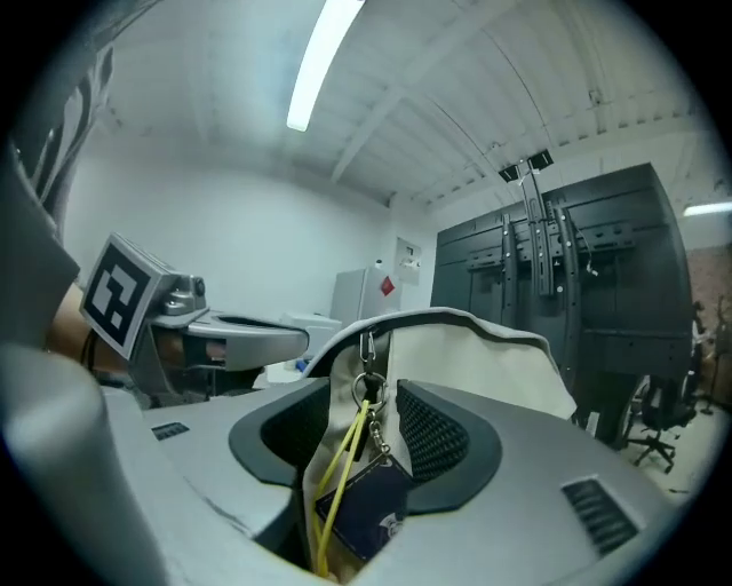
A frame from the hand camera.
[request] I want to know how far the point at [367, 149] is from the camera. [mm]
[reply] 1794 mm
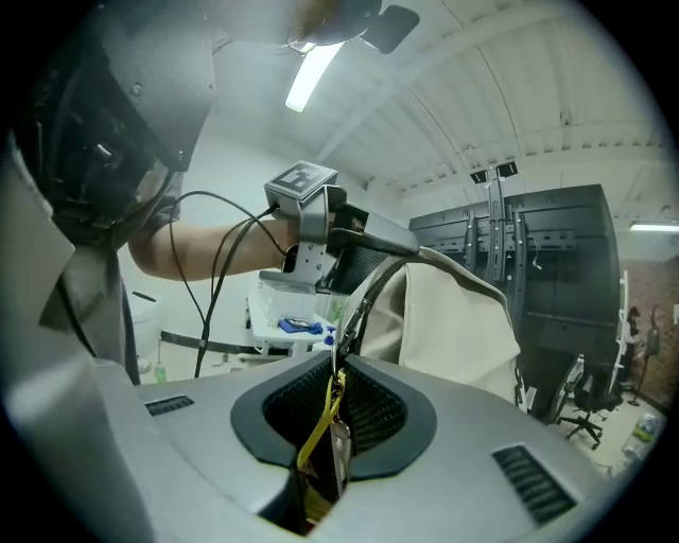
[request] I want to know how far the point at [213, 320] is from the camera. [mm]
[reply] 1540 mm
